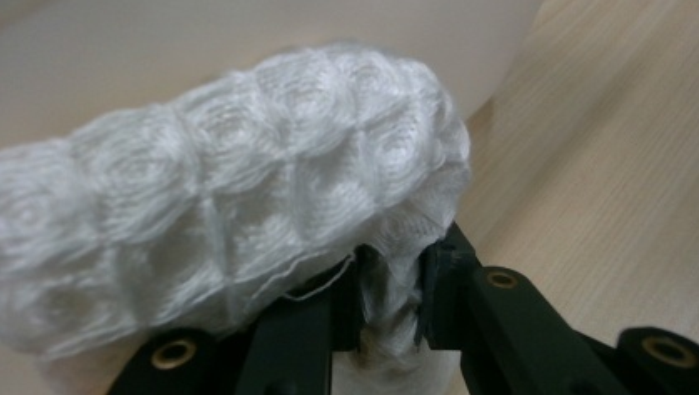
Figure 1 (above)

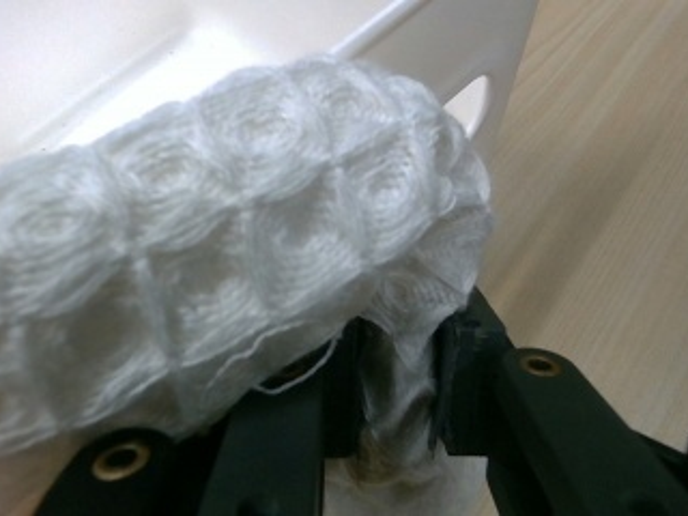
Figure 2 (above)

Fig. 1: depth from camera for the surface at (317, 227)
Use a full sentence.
The distance from the camera to the surface at (317, 227) is 6.5 centimeters.
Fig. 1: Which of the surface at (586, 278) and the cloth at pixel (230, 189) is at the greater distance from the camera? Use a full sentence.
Of the surface at (586, 278) and the cloth at pixel (230, 189), the more remote from the camera is the surface at (586, 278).
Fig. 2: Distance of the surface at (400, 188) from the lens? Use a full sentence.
The surface at (400, 188) appears at a camera distance of 6.9 centimeters.
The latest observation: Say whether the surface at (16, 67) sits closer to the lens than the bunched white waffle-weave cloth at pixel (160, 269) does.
Nope
